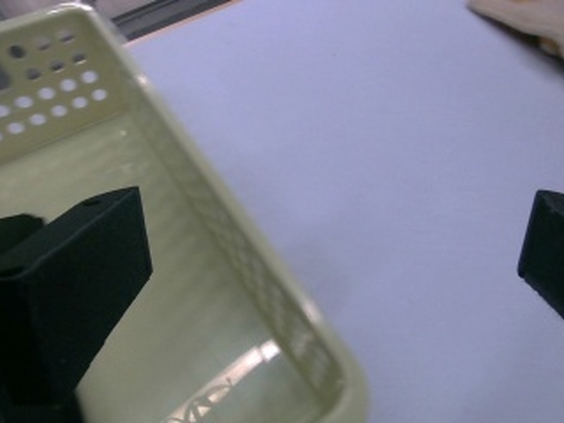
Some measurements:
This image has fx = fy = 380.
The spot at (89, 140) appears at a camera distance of 12 inches.
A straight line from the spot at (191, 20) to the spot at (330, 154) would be 9 inches long.
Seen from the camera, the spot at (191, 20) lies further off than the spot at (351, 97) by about 3 inches.
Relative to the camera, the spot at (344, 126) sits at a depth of 12 inches.
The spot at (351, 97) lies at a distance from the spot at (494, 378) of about 9 inches.
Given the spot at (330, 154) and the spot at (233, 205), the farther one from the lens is the spot at (330, 154).
